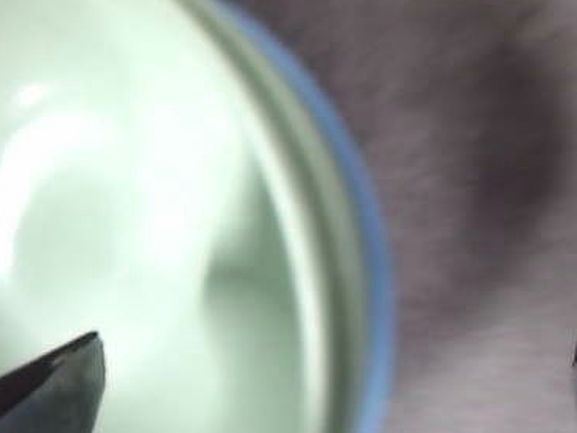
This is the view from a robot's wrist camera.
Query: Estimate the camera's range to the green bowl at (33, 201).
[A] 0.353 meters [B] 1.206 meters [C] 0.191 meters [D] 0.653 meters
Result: C
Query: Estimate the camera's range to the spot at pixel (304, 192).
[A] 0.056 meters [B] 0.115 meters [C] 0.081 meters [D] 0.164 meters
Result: B
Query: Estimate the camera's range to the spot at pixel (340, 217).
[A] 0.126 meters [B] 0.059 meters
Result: A
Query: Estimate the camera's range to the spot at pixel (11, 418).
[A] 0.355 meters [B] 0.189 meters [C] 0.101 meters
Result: C
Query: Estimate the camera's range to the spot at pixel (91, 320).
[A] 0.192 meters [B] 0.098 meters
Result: A
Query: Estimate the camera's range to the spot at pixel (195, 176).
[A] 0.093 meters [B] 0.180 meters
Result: B
